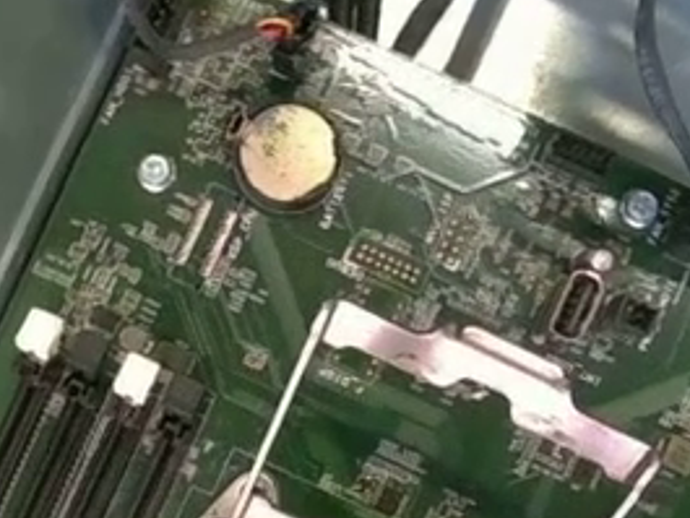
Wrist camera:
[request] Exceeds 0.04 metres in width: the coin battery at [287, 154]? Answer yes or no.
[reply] no
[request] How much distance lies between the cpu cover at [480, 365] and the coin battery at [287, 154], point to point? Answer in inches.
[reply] roughly 2.3 inches
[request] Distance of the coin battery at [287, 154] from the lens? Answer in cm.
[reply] roughly 20.9 centimetres
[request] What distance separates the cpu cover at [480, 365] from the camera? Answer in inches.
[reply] roughly 8.4 inches
